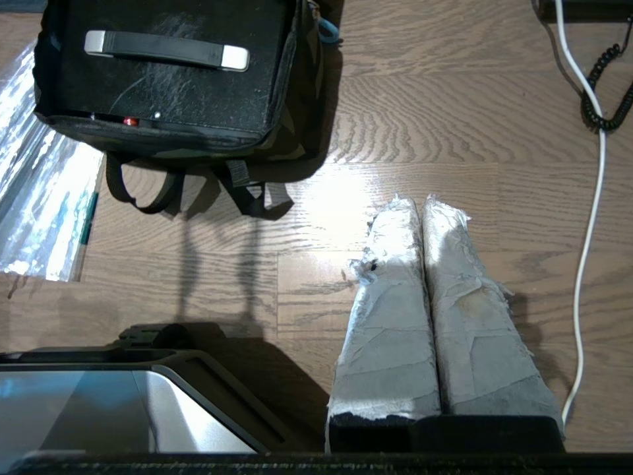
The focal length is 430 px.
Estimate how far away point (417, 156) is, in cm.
64.1
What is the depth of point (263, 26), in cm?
50.0
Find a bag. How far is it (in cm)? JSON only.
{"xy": [179, 80], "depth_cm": 50.2}
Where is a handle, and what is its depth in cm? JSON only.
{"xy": [106, 43], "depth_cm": 49.7}
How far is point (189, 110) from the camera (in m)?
0.501
